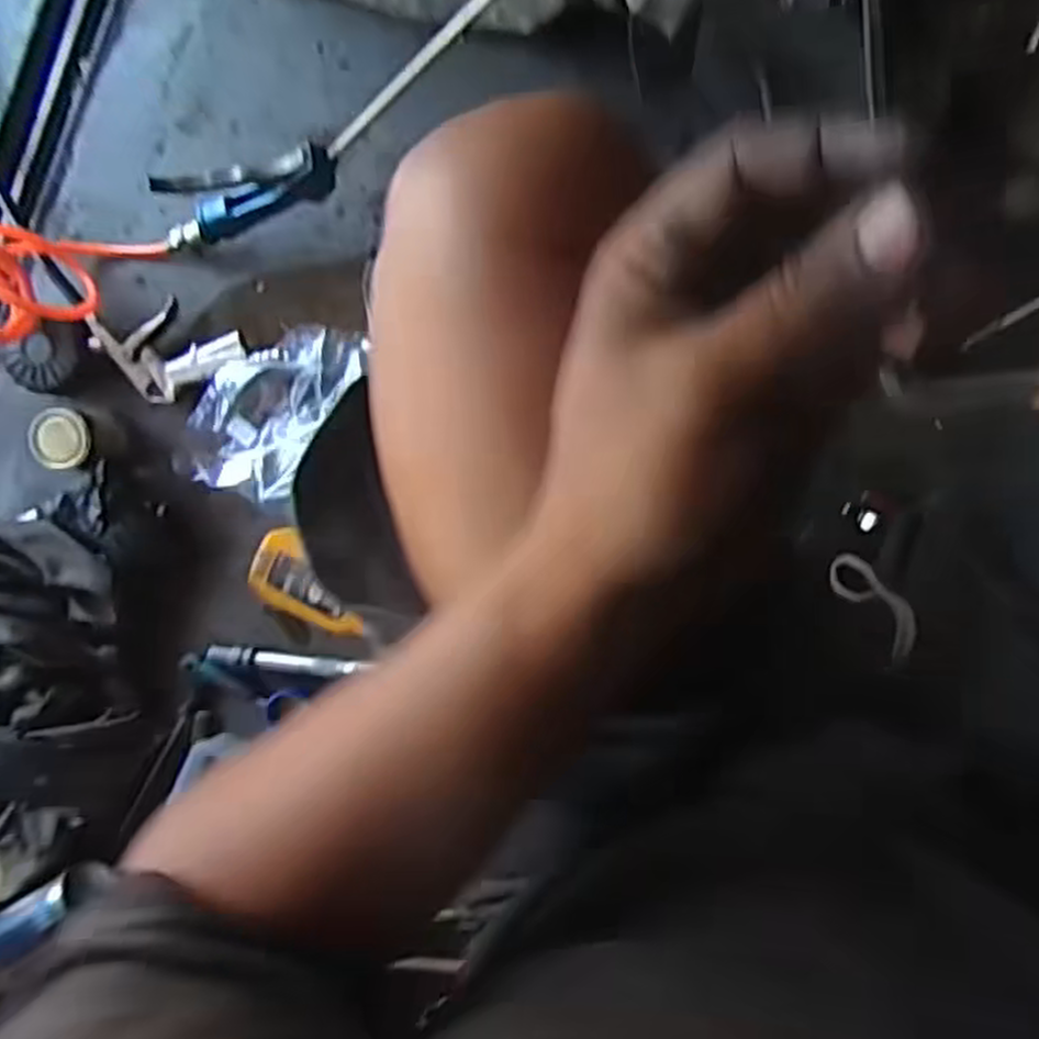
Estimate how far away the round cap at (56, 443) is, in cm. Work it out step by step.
Endpoints: (27, 439), (93, 439)
True span ~ 5.3 cm
Apparent span = 93 - 27 = 66 px
Focal length ~ 830 px
Distance from the camera = focal length * true span / apparent span = 830 * 5.3 / 66 = 66.7 cm
